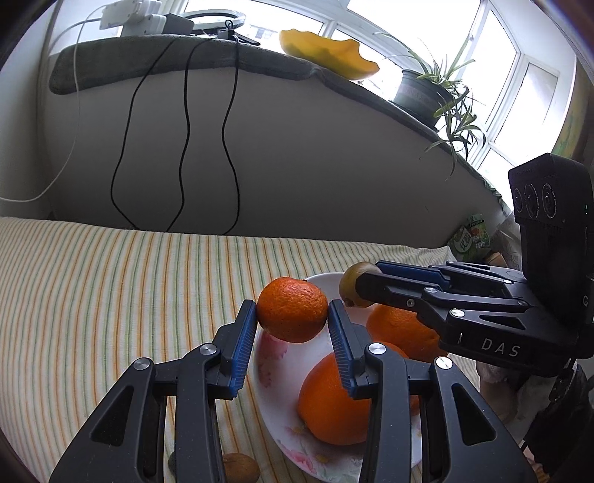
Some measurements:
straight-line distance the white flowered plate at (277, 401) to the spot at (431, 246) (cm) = 80.7
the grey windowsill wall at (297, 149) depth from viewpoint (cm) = 35.6
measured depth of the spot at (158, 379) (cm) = 6.0
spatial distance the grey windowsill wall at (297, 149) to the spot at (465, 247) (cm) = 72.2
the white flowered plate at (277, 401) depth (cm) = 11.3
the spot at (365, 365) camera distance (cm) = 7.2
